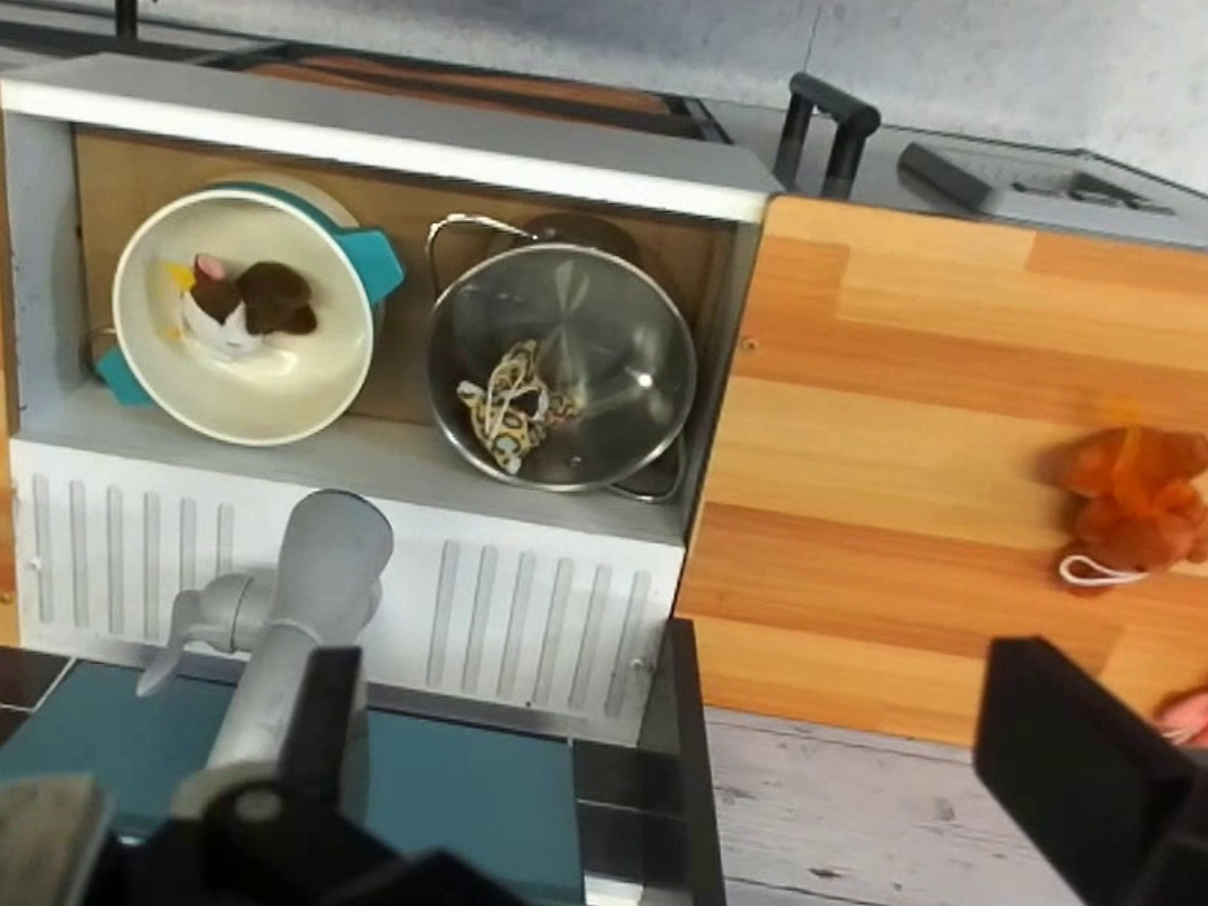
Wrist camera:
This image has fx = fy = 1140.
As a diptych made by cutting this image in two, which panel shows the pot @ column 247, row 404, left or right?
Left.
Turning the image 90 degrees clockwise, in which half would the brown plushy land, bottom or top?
Top.
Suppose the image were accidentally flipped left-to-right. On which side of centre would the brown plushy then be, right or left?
Right.
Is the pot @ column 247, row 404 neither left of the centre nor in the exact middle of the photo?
No.
